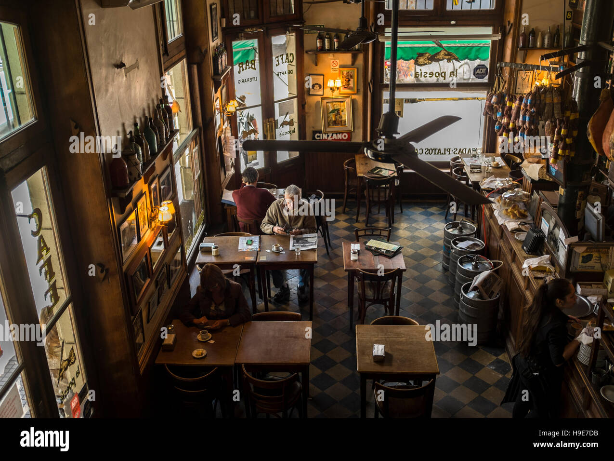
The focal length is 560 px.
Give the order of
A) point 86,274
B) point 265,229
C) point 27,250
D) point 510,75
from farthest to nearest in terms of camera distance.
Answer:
point 510,75, point 265,229, point 86,274, point 27,250

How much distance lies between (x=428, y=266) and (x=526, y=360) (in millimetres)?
4083

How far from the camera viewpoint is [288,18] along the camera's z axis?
10376mm

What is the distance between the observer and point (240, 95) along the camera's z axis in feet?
33.1

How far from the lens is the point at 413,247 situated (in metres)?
9.84

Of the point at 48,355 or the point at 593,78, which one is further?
the point at 593,78

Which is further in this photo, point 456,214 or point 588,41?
point 456,214

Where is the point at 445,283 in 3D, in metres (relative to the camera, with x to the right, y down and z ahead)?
(2.15, 0.82, 8.70)

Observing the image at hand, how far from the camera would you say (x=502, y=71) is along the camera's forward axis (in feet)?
34.1

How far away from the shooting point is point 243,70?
10.00 m

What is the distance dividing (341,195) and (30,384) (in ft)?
29.2

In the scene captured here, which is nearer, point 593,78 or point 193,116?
point 593,78

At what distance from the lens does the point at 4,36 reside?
3.61m

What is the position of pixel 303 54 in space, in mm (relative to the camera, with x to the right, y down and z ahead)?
(-75, -3423, 10914)

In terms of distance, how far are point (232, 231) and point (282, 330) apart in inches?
135

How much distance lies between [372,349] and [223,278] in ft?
5.84

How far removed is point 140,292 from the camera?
5.28 metres

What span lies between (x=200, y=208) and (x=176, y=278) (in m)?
2.27

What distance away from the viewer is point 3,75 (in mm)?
3590

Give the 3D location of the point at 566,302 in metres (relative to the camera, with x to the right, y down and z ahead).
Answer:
(2.19, 0.60, 4.73)

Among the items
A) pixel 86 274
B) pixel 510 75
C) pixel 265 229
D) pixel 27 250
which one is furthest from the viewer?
pixel 510 75

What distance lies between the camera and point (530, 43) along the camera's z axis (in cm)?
1012

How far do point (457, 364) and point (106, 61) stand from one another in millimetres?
5180
